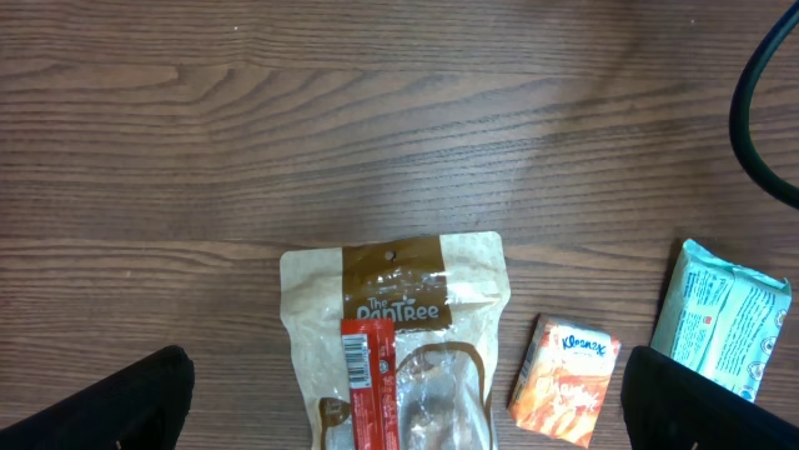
As the camera sees it, on which side, left or right, is the red packet near <367, 335> free to be touched without a sideways swipe also catching the orange kleenex pack?
left
If a cloth were dragged sideways across the view toward the left, which would be the final one it met, the orange kleenex pack or the red packet near <367, 335>?
the red packet
